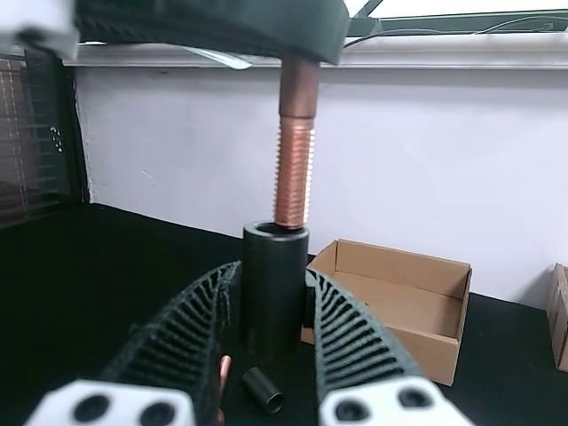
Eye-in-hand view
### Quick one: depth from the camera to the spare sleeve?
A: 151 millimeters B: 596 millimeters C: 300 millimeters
C

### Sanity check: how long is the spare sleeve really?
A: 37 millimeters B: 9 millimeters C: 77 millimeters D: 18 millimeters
A

